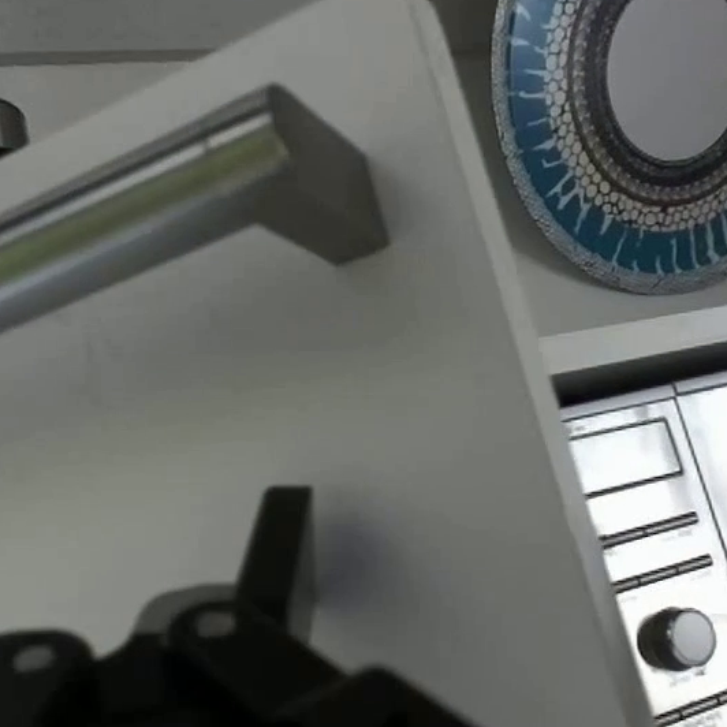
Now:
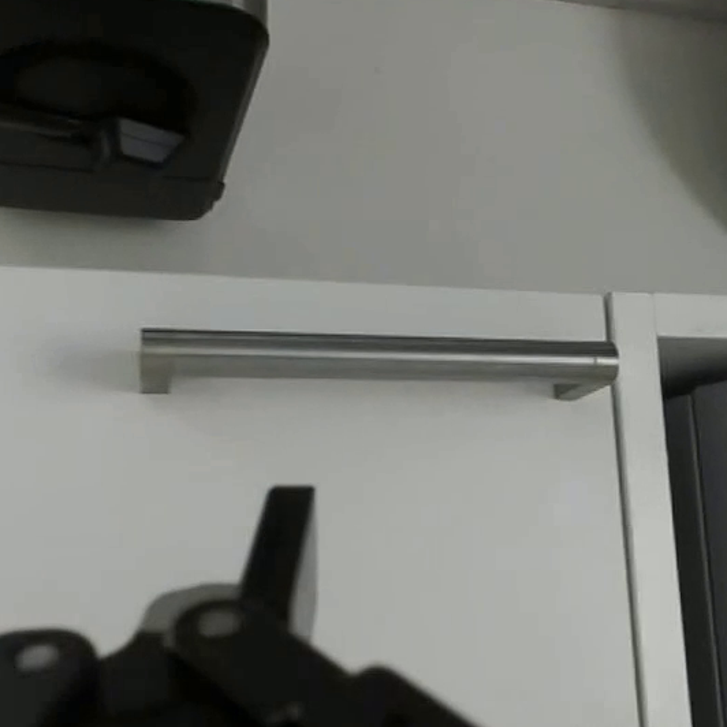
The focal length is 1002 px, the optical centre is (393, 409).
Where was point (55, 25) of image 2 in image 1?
out of view
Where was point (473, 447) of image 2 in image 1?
hidden
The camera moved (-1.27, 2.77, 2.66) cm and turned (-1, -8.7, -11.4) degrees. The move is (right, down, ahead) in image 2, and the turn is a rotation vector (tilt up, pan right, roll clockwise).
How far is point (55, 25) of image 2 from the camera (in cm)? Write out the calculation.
Match in image 1: out of view, so can't triangulate
Estimated depth ≈ 48.1 cm
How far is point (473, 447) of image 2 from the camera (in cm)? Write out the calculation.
Match in image 1: hidden, so can't triangulate
Estimated depth ≈ 40.1 cm
